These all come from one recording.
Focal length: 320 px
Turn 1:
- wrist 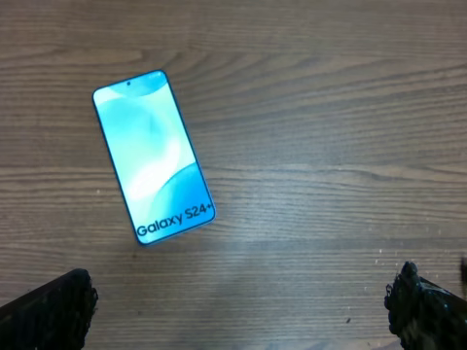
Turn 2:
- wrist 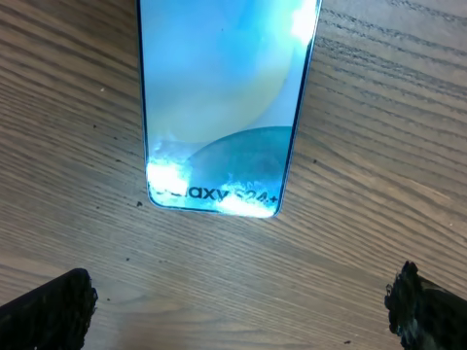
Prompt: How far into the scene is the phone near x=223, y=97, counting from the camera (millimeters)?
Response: 147 mm

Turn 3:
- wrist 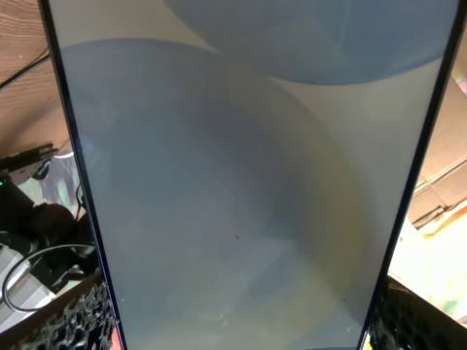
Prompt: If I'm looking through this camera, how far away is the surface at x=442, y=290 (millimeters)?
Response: 1012 mm

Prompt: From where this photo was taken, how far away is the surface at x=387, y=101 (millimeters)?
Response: 61 mm

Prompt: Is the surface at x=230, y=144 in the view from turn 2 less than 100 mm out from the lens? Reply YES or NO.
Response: NO

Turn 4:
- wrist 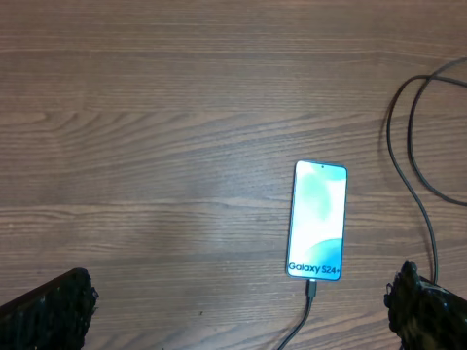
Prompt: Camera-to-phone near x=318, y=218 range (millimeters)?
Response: 430 mm

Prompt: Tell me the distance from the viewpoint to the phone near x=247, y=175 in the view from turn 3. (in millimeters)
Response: 71 mm

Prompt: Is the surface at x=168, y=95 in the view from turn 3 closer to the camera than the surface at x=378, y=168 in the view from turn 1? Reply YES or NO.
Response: YES

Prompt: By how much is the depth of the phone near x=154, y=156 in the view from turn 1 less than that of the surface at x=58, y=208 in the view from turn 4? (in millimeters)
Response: 113 mm

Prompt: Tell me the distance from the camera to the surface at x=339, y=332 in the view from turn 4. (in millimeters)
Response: 415 mm

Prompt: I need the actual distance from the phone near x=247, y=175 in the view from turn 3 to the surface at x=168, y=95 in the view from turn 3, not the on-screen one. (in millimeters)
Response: 24 mm

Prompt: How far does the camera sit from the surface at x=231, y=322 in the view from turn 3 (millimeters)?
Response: 90 mm

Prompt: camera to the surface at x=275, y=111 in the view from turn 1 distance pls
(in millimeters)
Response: 317 mm

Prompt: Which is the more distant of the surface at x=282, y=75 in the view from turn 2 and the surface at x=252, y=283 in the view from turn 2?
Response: the surface at x=252, y=283 in the view from turn 2

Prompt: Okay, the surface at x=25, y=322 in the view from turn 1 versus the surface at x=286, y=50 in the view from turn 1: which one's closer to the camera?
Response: the surface at x=25, y=322 in the view from turn 1

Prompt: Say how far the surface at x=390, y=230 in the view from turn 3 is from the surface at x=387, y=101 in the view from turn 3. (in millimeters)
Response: 31 mm

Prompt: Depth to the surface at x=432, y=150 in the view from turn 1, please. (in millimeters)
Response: 315 mm

